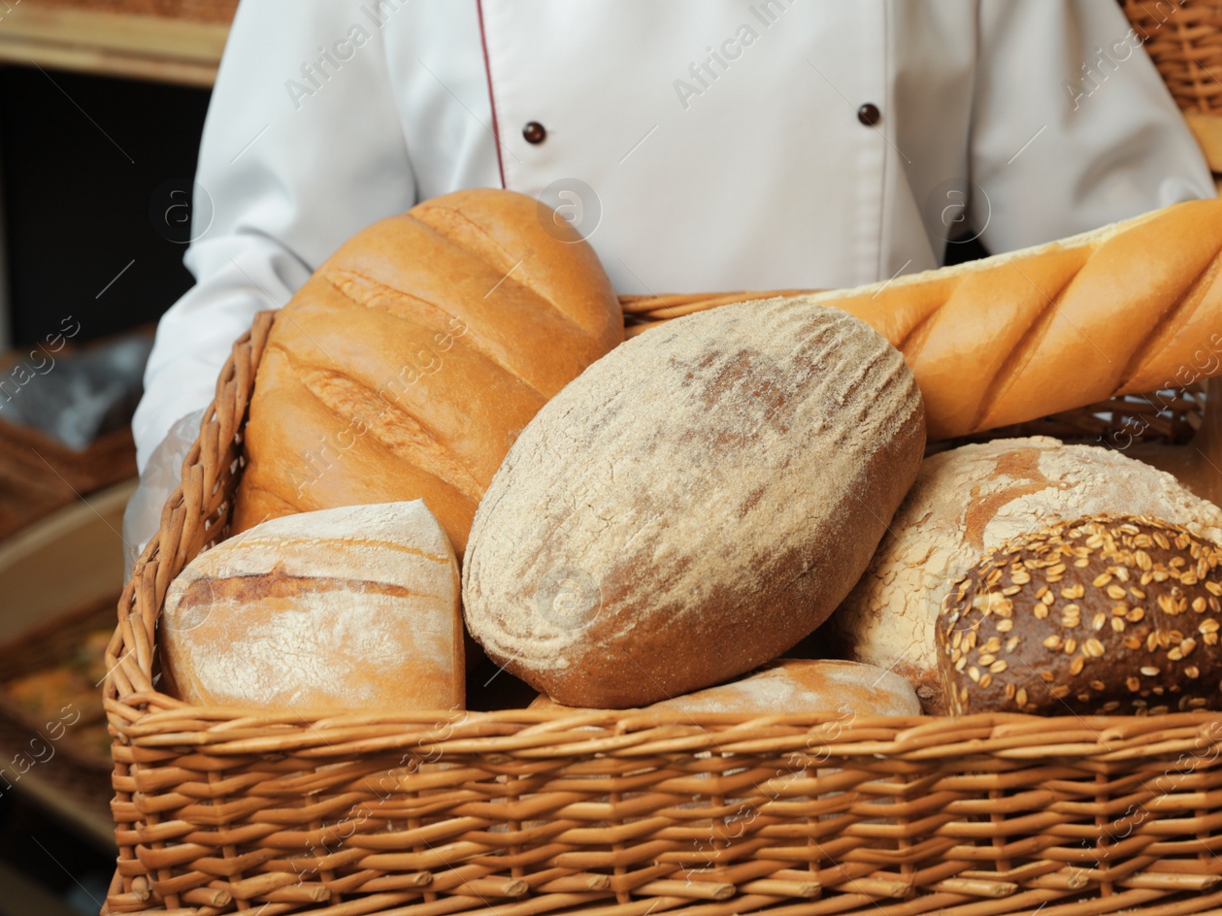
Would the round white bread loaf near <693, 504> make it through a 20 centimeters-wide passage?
Yes.

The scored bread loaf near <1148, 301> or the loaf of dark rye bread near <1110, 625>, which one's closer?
The loaf of dark rye bread.

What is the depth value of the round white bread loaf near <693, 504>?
51.8 centimeters.

